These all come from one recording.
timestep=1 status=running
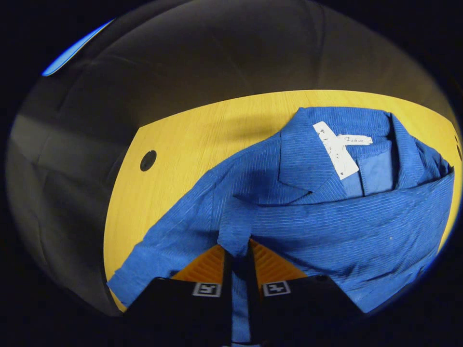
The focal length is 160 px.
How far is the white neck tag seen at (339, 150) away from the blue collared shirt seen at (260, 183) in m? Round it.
Approximately 0.12 metres.
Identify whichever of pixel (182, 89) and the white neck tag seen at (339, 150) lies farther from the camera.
Pixel (182, 89).
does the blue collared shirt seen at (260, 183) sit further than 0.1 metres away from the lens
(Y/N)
Y.
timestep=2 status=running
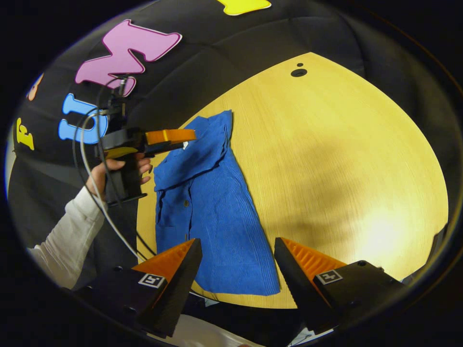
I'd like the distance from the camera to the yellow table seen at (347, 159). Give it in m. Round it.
Approximately 0.21 metres.
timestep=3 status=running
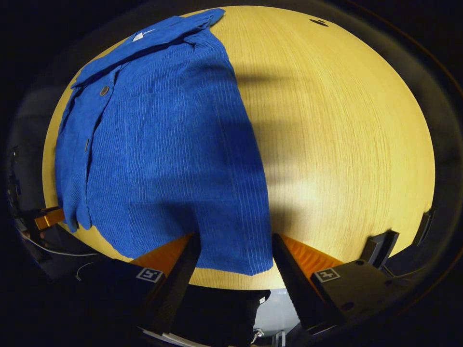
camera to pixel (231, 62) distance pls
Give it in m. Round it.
Approximately 0.14 metres.
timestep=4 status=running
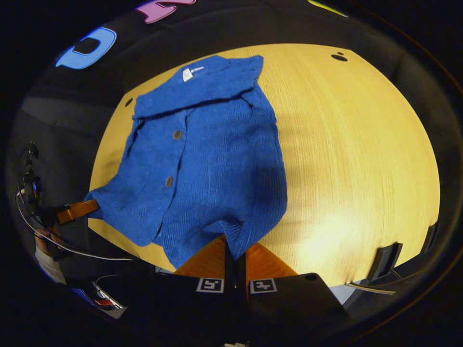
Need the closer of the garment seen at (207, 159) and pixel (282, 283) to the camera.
Pixel (282, 283).
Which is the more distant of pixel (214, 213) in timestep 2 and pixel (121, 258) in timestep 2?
Pixel (121, 258) in timestep 2.
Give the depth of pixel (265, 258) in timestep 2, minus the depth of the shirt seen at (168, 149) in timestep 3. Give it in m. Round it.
0.10 metres.
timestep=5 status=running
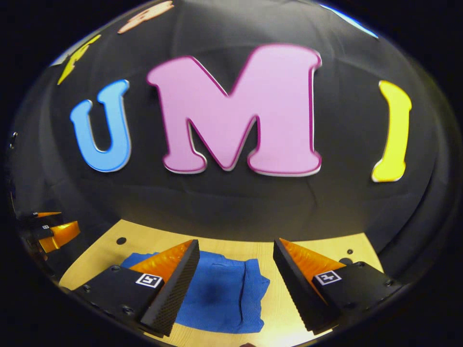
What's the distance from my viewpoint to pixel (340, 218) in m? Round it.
Approximately 0.37 metres.
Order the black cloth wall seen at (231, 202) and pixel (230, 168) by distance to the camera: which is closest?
Pixel (230, 168).
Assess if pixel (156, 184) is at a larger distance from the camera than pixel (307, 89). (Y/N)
Y.
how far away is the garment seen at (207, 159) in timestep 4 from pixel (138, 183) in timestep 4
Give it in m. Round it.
Approximately 0.19 metres.
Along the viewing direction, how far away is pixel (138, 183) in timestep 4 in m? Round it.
Approximately 0.32 metres.
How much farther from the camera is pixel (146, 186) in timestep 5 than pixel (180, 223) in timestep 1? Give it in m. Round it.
0.20 metres.
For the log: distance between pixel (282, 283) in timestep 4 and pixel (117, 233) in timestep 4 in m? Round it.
Approximately 0.47 metres.
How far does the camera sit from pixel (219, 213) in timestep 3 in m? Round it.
Approximately 0.13 metres.
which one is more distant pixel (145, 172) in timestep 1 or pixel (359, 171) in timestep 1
Pixel (145, 172) in timestep 1.
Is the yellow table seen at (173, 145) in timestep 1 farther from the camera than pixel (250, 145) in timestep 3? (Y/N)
Y.
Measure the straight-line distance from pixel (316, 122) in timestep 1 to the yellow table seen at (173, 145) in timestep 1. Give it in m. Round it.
Approximately 0.27 metres.
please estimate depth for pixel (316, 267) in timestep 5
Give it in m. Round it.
Approximately 0.07 metres.
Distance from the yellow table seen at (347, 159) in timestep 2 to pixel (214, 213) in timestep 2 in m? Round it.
Approximately 0.31 metres.
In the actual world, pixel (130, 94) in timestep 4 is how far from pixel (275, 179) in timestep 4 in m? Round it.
Approximately 0.82 metres.
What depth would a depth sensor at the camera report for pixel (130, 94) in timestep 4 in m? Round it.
Approximately 0.56 metres.
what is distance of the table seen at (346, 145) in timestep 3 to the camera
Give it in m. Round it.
Approximately 0.12 metres.
